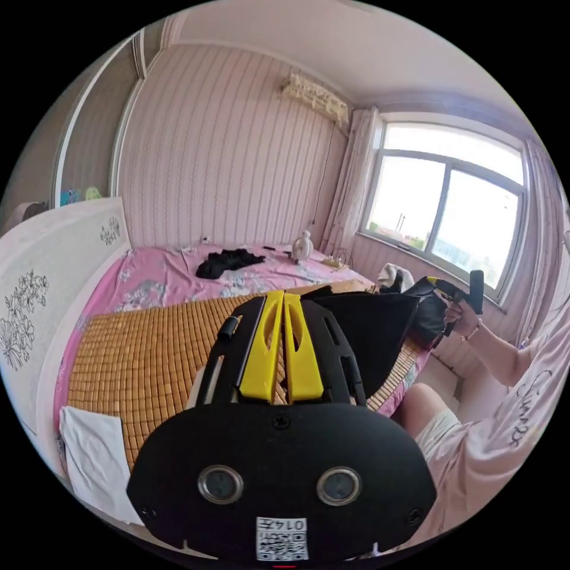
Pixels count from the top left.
Query: What's the camera's distance to the point at x=326, y=178, in feet? Reply in plain English.
Result: The depth is 7.1 feet.
Query: Looking at this photo, what's the depth of the point at x=259, y=177, in feet? Reply in plain English.
Result: Roughly 5.7 feet from the viewpoint.
Query: Depth-wise, how much farther is the point at x=304, y=218 than the point at x=261, y=181, in feet? Reply in plain English.
Result: The gap is 1.8 feet.
Query: How far is the point at x=377, y=404 from me, looking through this camera, in feet? Reply in plain English.
Result: I'd say 1.7 feet.
Query: Please report the distance between the lens and the point at x=370, y=260. (Unit: feet) Reply in plain English.
Result: It's about 7.4 feet away.
Query: What distance is the point at x=380, y=234 from the camera at, in feet? Reply in plain English.
Result: Depth: 7.3 feet.
